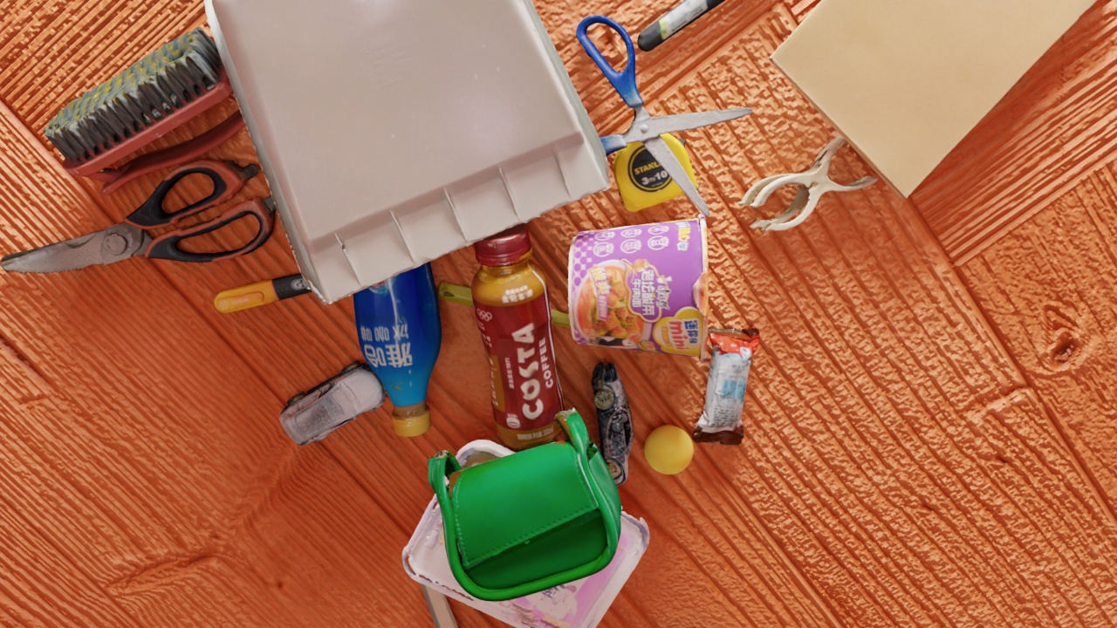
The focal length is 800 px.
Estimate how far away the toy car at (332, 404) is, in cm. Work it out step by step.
Opposite edges: (283, 430), (376, 377)
Real size ~ 8.7 cm
Apparent size = sqrt((376 - 283)**2 + (430 - 377)**2) = 107 px
Depth = focal length * real size / apparent size = 800 * 8.7 / 107 = 65.0 cm
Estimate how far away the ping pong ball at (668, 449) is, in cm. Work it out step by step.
Opposite edges: (643, 449), (694, 449)
Real size ~ 4.1 cm
Apparent size = 694 - 643 = 51 px
Depth = focal length * real size / apparent size = 800 * 4.1 / 51 = 64.3 cm
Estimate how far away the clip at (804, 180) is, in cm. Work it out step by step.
Opposite edges: (739, 202), (842, 145)
Real size ~ 9.0 cm
Apparent size = sqrt((842 - 739)**2 + (202 - 145)**2) = 118 px
Depth = focal length * real size / apparent size = 800 * 9.0 / 118 = 61.0 cm
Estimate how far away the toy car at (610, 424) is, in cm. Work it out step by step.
Opposite edges: (605, 362), (622, 484)
Real size ~ 10.0 cm
Apparent size = sqrt((622 - 605)**2 + (484 - 362)**2) = 123 px
Depth = focal length * real size / apparent size = 800 * 10.0 / 123 = 65.0 cm
